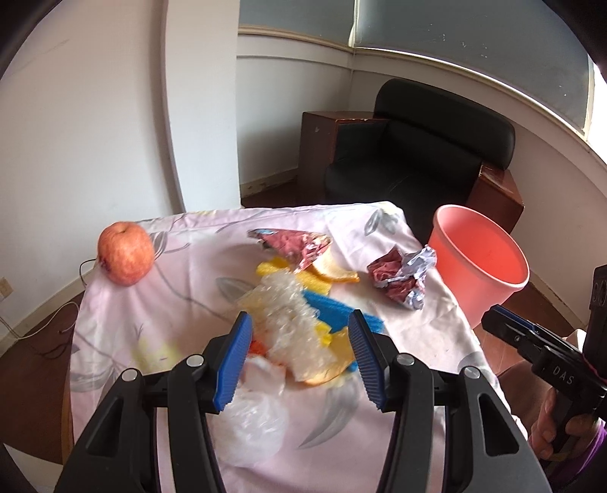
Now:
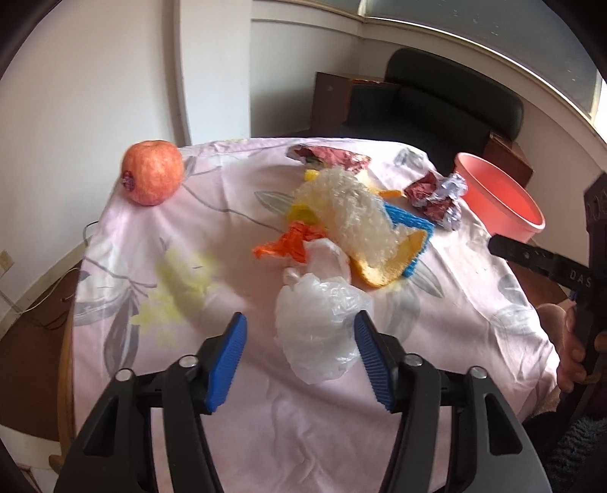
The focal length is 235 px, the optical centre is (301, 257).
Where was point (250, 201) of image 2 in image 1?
[211, 289]
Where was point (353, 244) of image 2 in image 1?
[284, 360]
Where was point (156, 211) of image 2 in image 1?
[131, 291]
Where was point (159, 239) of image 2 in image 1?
[133, 326]
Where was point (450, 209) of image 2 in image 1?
[411, 292]
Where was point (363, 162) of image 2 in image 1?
[320, 247]
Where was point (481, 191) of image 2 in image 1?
[456, 255]
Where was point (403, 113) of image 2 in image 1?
[392, 150]
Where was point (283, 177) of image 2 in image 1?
[244, 259]
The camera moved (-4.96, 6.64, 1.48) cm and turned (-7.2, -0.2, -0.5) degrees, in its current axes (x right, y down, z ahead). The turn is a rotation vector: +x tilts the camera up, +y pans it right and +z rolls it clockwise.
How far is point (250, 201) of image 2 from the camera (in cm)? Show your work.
Match in image 1: (211, 289)
Lens distortion: too large to triangulate
Depth ≈ 25.0 cm
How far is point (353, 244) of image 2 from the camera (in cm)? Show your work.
Match in image 1: (284, 360)
Lens distortion: too large to triangulate
Depth ≈ 15.8 cm
